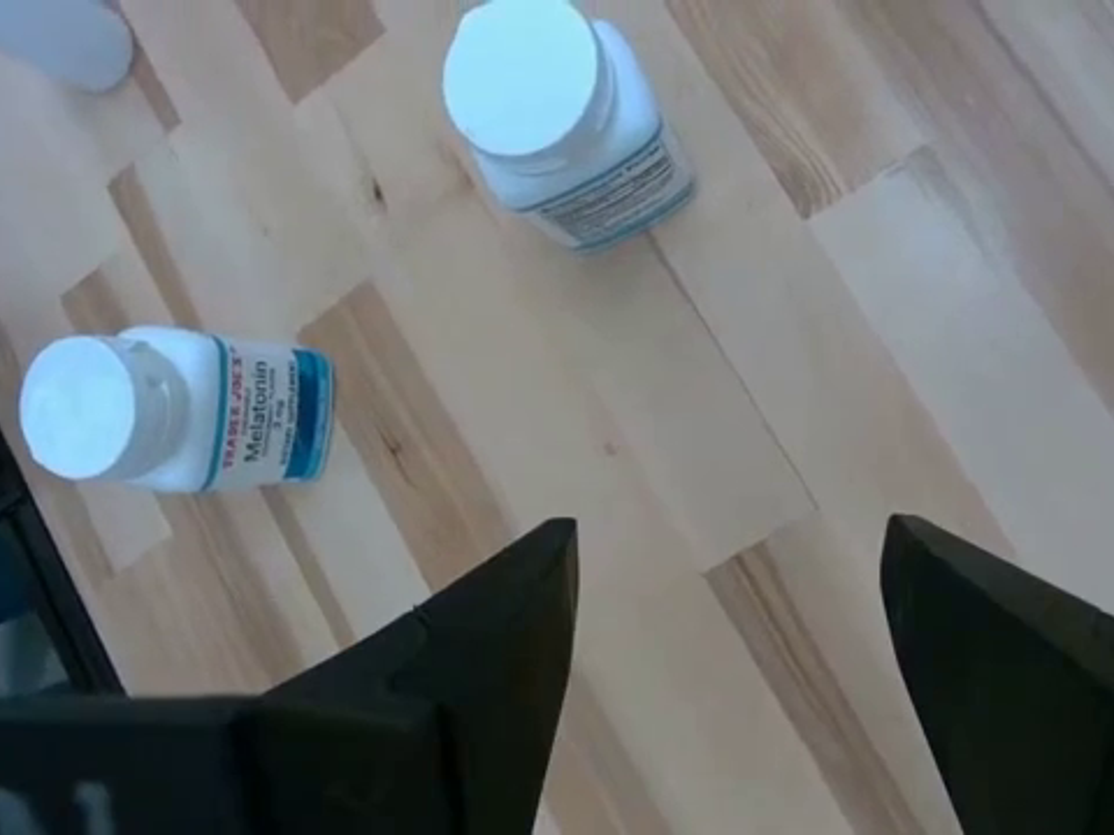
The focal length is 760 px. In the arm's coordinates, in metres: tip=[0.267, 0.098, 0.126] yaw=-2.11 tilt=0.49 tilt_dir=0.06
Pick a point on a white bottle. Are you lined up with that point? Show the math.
White bottle: pixel (548, 96)
Spot straight below the gripper: (823, 499)
Error right in the image ≈ -0.053 m
Error up in the image ≈ 0.096 m
Image right, in the arm's axes = (cos(yaw), sin(yaw)) = (cos(-2.11), sin(-2.11)) = (-0.513, -0.858)
Image up, in the arm's axes = (-sin(yaw), cos(yaw)) = (0.858, -0.513)
Move = error right * image right + error up * image up = -0.053 * (-0.513, -0.858) + 0.096 * (0.858, -0.513) = (0.110, -0.004) m
Target = tip + move = (0.267, 0.098) + (0.110, -0.004) = (0.377, 0.094) m
Length of the move = sqrt(0.110^2 + (-0.004)^2) = 0.110 m
Lined up (within 0.02 m)? 0.110 >= 0.02, so no
